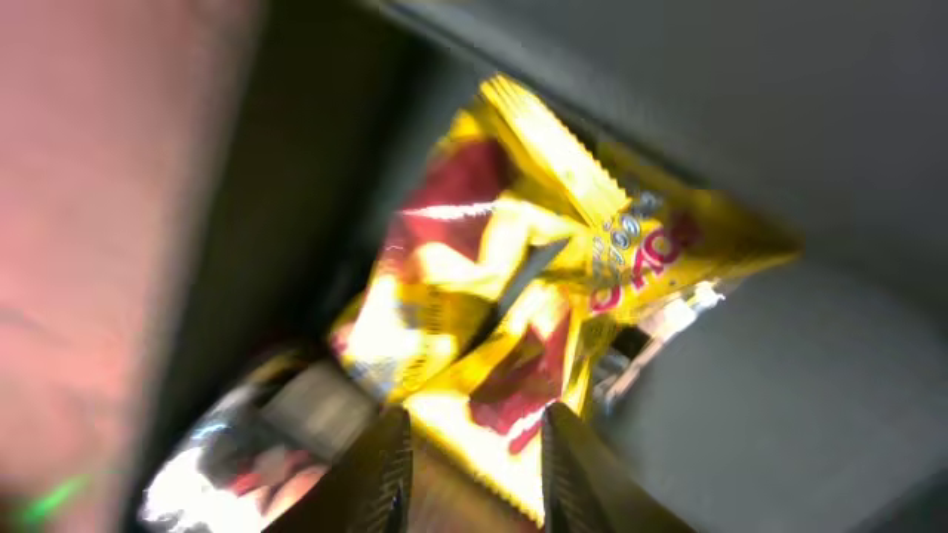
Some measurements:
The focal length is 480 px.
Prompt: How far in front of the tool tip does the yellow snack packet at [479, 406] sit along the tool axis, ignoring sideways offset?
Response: 31 millimetres

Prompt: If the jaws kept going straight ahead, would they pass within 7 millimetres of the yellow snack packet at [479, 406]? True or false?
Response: false

